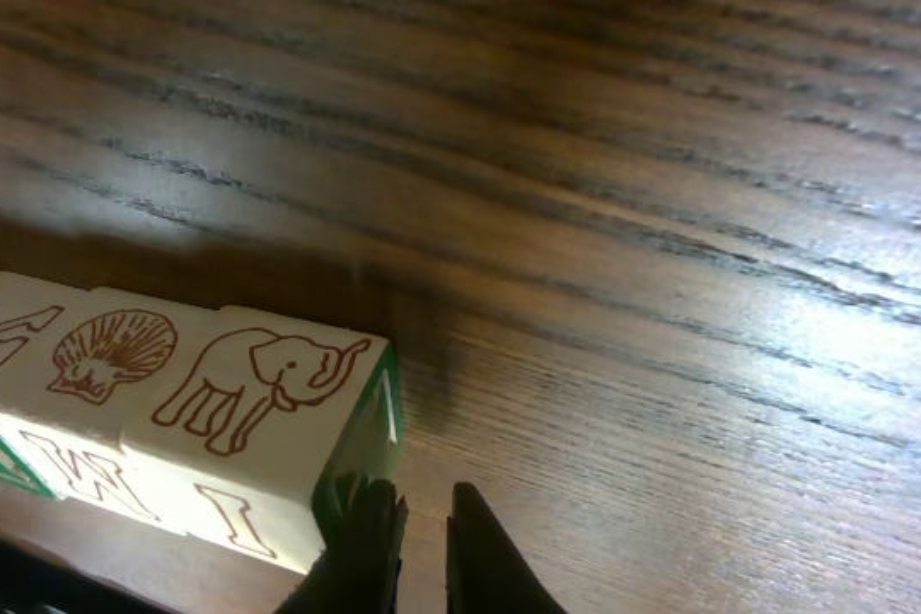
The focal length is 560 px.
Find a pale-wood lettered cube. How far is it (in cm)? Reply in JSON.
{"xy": [266, 432], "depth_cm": 7.9}
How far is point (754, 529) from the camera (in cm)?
9.0
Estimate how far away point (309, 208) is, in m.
0.075
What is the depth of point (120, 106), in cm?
7.4
